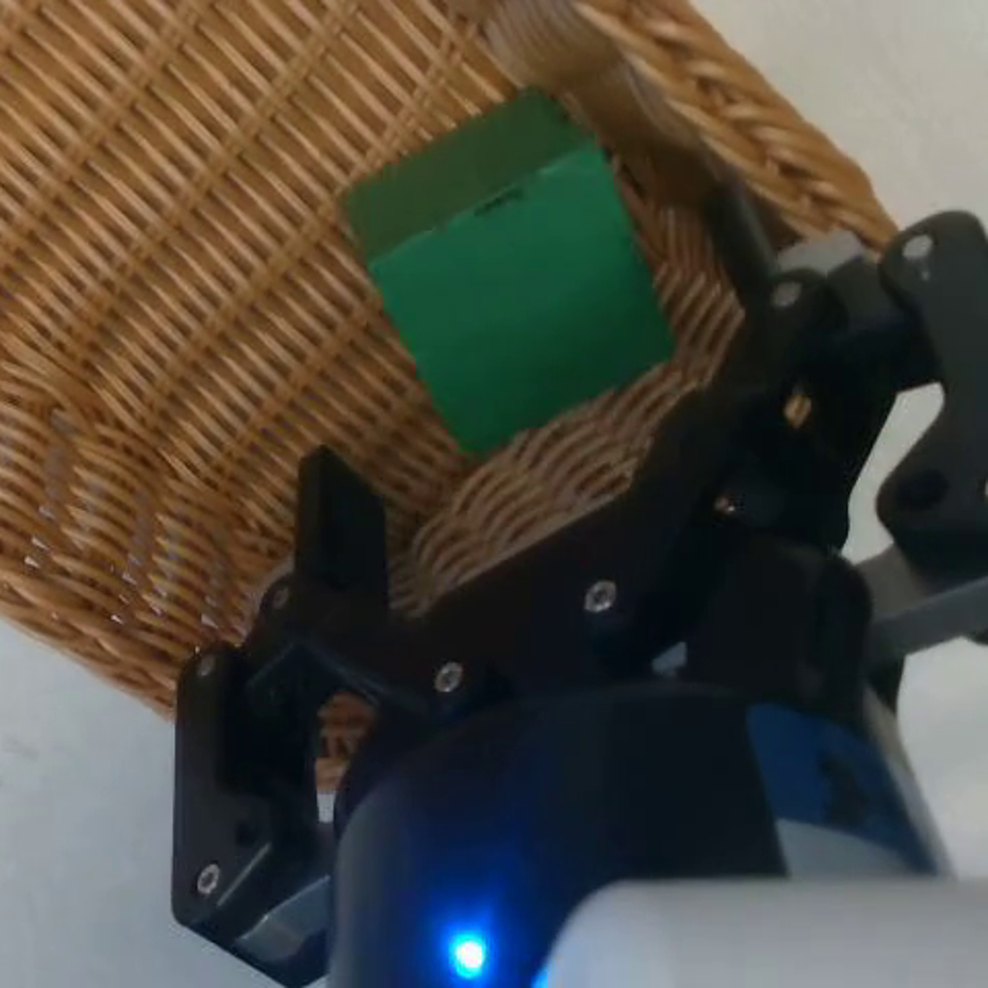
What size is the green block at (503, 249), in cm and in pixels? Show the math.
Actual span ≈ 6.5 cm
Edge pixels: (447, 137), (580, 402)
Apparent span = √((580 - 447)² + (402 - 137)²) = 297 px
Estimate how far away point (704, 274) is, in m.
0.295
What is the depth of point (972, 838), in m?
0.454
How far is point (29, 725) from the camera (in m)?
0.388
